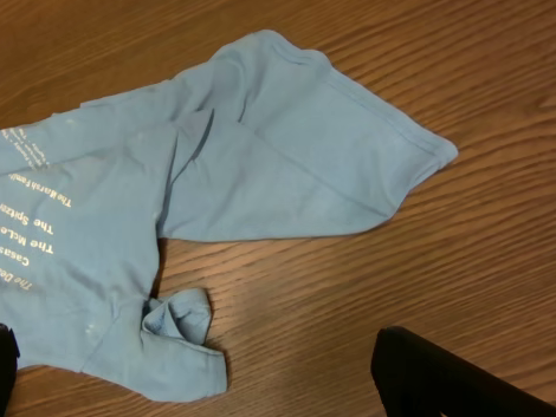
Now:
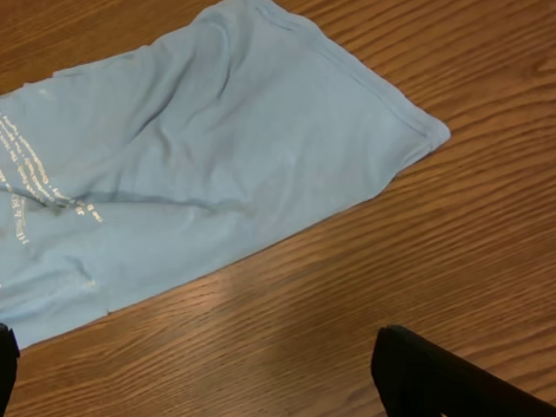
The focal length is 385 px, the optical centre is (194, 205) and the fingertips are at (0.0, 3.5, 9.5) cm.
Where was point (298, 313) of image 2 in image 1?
[310, 338]
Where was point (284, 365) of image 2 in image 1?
[296, 390]
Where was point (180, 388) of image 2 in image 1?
[193, 410]
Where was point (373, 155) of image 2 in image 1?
[385, 174]
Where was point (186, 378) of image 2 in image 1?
[199, 401]
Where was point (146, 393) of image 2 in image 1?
[160, 415]
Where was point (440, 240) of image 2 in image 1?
[449, 268]
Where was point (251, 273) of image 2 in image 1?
[263, 297]
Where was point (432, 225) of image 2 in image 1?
[440, 253]
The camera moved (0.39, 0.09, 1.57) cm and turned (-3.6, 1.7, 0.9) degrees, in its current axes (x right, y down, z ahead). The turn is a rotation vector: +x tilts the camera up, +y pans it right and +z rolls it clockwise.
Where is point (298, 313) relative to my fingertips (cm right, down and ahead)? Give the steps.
Match in image 1: (310, 338)
Lens distortion: small
Corrected for the turn = (310, 338) rotated by (3.6, -1.7, -0.9) degrees = (297, 309)
Shift in y = 309 − 313 = -4 px, too small to triangulate
Depth ≈ 28.9 cm
Right of the camera = (x − centre x) × depth / focal length = (298 − 194) × 28.9 / 385 = 7.8 cm
Down from the camera = (y − centre y) × depth / focal length = (313 − 205) × 28.9 / 385 = 8.1 cm
From the fingertips = (right, down, depth) − fingertips = (7.8, 8.1, 28.9) − (0.0, 3.5, 9.5) = (7.8, 4.6, 19.4) cm
Is that point where the fingertips would close? no
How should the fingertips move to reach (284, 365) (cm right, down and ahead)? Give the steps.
Match in image 1: (296, 390)
Lens distortion: small
Corrected for the turn = (296, 390) rotated by (3.6, -1.7, -0.9) degrees = (284, 358)
Shift in y = 358 − 365 = -7 px, too small to triangulate
Depth ≈ 28.6 cm
Right of the camera ≈ 6.8 cm
Down from the camera ≈ 12.0 cm
From the fingertips = (right, down, depth) − fingertips = (6.8, 12.0, 28.6) − (0.0, 3.5, 9.5) = (6.8, 8.5, 19.1) cm
Is that point where the fingertips would close? no
